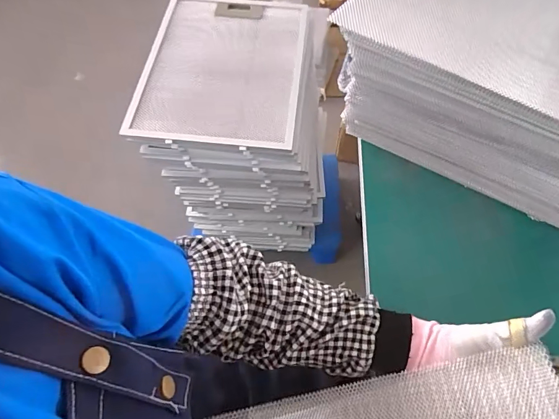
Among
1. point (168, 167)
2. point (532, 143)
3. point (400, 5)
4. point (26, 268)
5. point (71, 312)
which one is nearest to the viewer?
point (26, 268)

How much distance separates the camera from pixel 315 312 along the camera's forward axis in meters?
0.38

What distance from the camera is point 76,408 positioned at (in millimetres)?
222

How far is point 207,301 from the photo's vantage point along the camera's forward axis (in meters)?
0.35

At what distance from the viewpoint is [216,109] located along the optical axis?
27.84 inches

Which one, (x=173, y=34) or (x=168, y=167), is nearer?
(x=168, y=167)

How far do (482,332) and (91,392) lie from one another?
0.33 meters

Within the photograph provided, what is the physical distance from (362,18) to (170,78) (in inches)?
14.48

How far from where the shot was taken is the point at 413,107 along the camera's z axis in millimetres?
483

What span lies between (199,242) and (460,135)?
1.152 ft

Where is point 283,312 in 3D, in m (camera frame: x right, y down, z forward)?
(0.006, 0.105, 0.389)

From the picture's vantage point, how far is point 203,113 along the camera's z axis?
2.328 feet

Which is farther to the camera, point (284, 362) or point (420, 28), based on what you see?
point (420, 28)

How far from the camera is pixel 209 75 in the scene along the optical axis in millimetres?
708

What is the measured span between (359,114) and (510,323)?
332 millimetres

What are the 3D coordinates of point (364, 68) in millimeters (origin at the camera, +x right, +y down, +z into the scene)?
(112, -182, 485)

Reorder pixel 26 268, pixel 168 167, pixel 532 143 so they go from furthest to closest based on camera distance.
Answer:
pixel 168 167 > pixel 532 143 > pixel 26 268

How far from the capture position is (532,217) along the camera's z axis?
1.639 feet

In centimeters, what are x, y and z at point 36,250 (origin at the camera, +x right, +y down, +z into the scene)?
(-12.7, 2.2, 21.4)

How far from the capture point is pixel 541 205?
476 mm

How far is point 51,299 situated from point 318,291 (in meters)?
0.25

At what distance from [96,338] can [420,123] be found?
43.8cm
